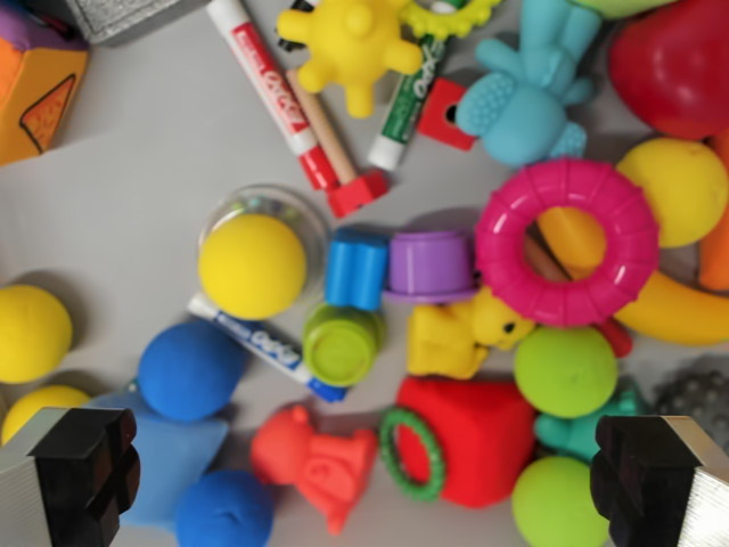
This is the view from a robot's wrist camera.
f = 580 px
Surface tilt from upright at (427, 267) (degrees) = 75
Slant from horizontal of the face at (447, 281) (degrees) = 21
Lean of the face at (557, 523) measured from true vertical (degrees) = 57
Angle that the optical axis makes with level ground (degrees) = 72
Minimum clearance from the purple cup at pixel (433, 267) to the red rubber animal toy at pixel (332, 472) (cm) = 10.2
